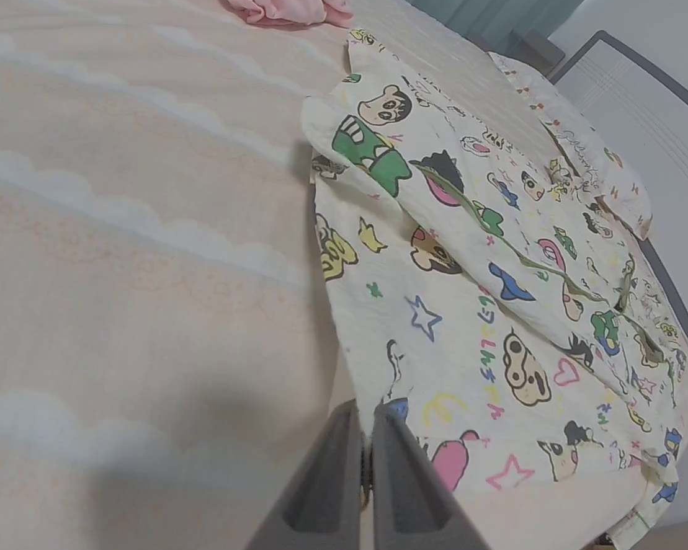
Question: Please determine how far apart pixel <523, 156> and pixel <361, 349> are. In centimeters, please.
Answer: It comes to 42.2 cm.

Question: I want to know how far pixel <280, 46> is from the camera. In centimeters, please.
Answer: About 22.8 cm.

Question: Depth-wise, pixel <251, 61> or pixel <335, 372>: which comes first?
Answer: The closer one is pixel <335, 372>.

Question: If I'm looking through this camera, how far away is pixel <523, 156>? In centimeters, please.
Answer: Close to 39.5 cm.

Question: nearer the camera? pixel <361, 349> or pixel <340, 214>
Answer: That's pixel <361, 349>.

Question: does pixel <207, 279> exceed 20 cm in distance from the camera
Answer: No

